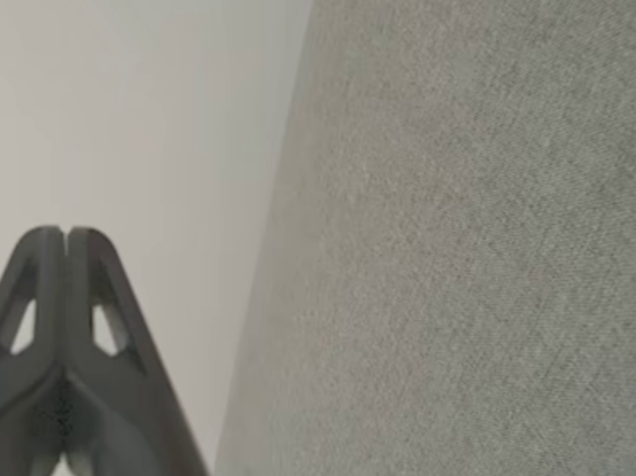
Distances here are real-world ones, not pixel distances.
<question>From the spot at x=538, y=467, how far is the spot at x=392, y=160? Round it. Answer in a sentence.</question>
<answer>The 3D distance between the spot at x=538, y=467 and the spot at x=392, y=160 comes to 11 cm.</answer>
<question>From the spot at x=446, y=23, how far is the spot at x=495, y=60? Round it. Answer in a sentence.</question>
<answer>The 3D distance between the spot at x=446, y=23 and the spot at x=495, y=60 comes to 3 cm.</answer>
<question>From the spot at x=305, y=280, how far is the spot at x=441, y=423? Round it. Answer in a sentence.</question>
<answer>The 3D distance between the spot at x=305, y=280 and the spot at x=441, y=423 comes to 12 cm.</answer>
